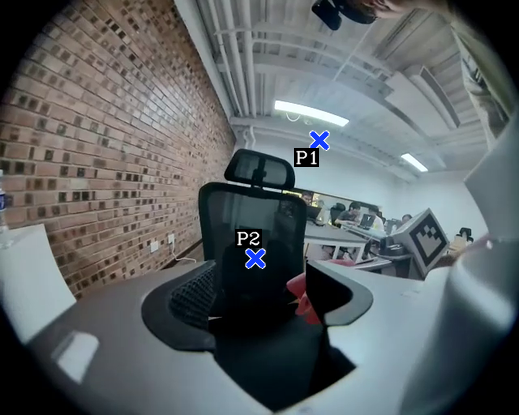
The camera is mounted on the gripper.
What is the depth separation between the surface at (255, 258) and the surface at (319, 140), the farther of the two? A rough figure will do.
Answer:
About 1836 millimeters further away.
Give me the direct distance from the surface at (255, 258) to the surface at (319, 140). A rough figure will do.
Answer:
About 2753 millimeters.
